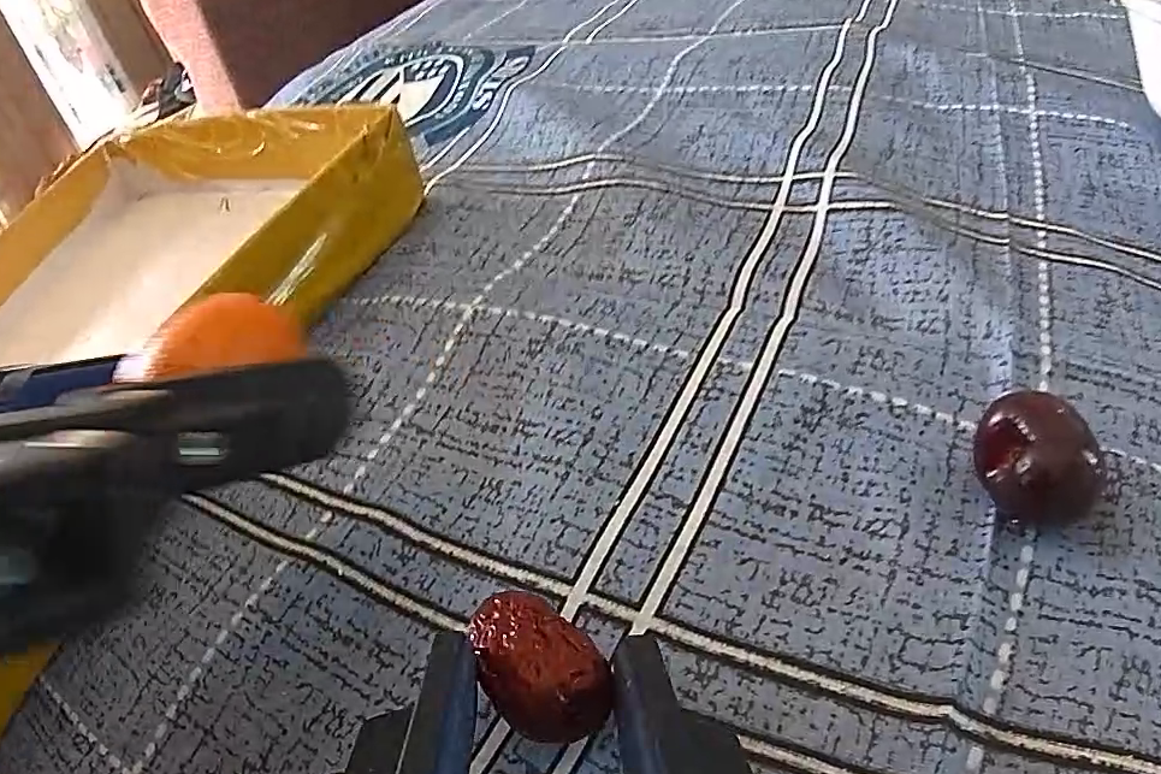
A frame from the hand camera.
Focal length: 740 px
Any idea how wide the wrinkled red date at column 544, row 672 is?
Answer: About 1.9cm
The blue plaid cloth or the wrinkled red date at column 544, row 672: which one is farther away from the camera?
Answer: The blue plaid cloth
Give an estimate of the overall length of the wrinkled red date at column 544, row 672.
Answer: About 2.9cm
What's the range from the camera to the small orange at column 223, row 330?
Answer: About 11.7cm
